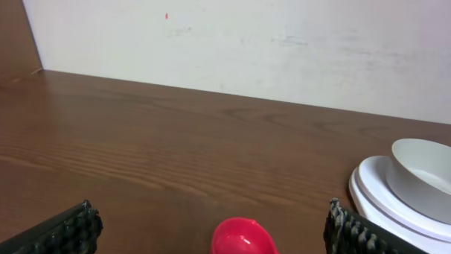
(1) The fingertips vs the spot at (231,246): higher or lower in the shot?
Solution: In the shot, the fingertips appear higher than the spot at (231,246).
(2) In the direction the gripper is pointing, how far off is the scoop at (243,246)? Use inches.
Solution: Around 4.0 in to go.
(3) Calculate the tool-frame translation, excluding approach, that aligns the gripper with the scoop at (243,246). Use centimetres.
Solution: Move 3.0 cm right and 14.2 cm down.
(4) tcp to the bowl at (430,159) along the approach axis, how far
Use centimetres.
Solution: That'd be 21.1 cm.
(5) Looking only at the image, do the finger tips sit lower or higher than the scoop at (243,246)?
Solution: The finger tips are higher in the image.
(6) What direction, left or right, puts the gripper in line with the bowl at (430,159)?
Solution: Right, that's it.
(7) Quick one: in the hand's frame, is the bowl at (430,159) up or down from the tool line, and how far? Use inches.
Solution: You'd move 4.1 in down.
